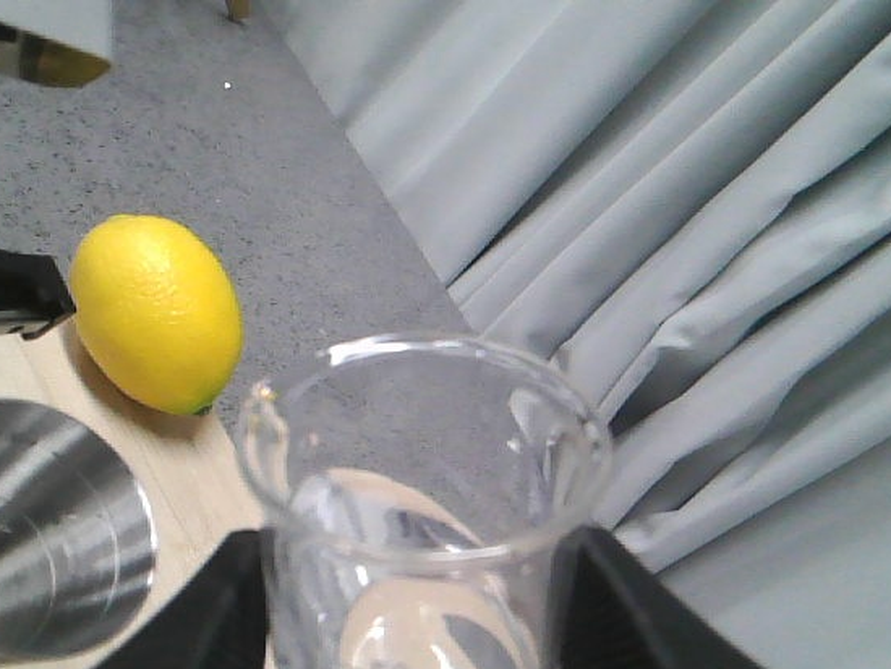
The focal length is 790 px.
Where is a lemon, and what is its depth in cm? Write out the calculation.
Pixel: (157, 308)
Edges: (91, 232), (221, 387)
Span in pixels = √((221 − 91)² + (387 − 232)²) = 202 px
Actual span ≈ 8.0 cm
Distance from the camera = focal length × actual span / span in pixels = 790 × 8.0 / 202 = 31.3 cm
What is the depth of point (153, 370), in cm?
31.2
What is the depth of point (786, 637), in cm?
56.6
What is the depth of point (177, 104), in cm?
56.6
